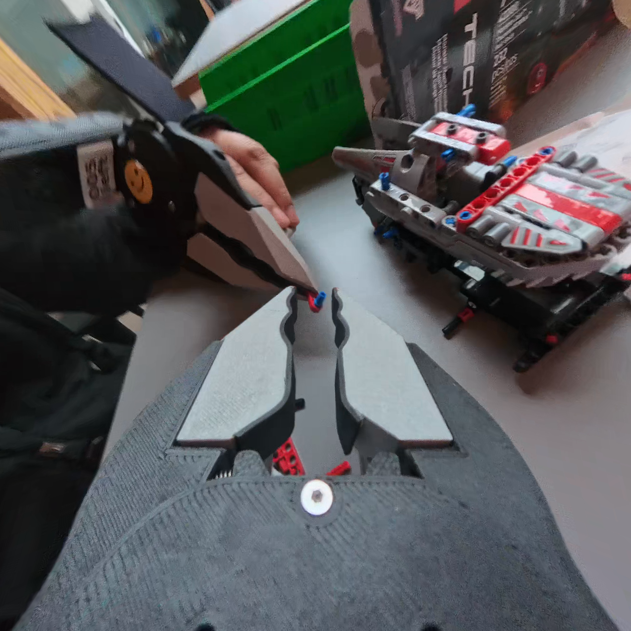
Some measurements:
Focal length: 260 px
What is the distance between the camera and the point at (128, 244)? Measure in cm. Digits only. 32.4
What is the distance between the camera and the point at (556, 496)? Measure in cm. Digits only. 11.6
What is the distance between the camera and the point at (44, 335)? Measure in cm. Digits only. 31.5
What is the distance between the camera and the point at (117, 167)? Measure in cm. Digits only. 18.3
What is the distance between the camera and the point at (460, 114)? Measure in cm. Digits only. 13.4
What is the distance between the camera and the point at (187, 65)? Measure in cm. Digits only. 72.1
